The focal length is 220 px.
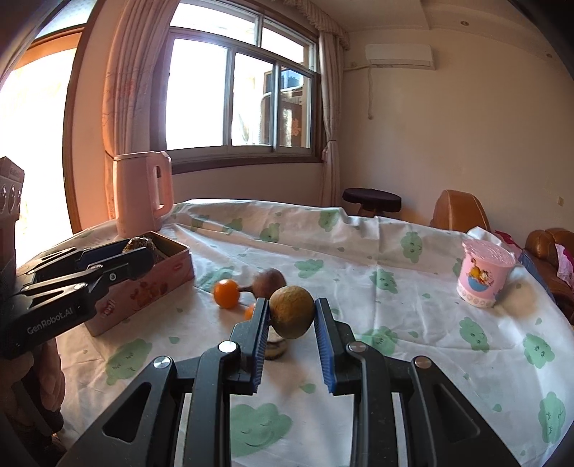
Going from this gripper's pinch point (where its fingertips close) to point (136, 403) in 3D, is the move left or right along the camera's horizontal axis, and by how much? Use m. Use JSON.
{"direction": "left", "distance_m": 0.050}

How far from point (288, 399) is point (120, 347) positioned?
0.624 ft

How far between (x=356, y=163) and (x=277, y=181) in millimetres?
1084

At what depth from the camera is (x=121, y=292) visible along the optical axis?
211 mm

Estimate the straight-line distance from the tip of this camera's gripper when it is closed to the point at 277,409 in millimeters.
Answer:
97

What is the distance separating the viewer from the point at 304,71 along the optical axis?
1738mm

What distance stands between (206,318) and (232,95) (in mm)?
1652

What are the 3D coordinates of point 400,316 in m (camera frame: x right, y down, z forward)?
(0.141, 0.087, 0.245)

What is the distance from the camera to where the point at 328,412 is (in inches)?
5.48

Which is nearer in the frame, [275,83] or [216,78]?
[216,78]

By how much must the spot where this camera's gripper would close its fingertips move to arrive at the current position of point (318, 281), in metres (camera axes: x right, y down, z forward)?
(0.041, 0.013, 0.193)

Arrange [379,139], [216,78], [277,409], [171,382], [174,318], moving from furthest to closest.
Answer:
[379,139]
[216,78]
[174,318]
[277,409]
[171,382]

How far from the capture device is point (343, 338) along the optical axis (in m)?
0.085

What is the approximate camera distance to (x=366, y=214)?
203.2cm

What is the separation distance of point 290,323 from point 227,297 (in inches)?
6.68

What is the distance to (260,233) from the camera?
46.3 cm

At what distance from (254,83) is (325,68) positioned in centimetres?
87.3

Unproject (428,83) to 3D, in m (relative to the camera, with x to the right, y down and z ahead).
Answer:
(1.486, -1.747, 1.494)

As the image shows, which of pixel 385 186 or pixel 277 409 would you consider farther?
pixel 385 186

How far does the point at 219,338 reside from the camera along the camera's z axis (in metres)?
0.215

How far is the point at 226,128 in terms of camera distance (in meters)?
1.397

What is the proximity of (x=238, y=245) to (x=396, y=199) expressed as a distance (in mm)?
1841

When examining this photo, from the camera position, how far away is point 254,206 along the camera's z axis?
0.498 metres

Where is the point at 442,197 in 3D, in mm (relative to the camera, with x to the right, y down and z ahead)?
(1112, -361, 1291)

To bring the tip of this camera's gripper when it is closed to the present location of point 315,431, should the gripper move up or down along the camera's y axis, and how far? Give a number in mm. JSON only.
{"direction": "down", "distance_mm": 104}

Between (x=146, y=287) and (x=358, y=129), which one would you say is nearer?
(x=146, y=287)

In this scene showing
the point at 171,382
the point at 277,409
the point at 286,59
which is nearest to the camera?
the point at 171,382
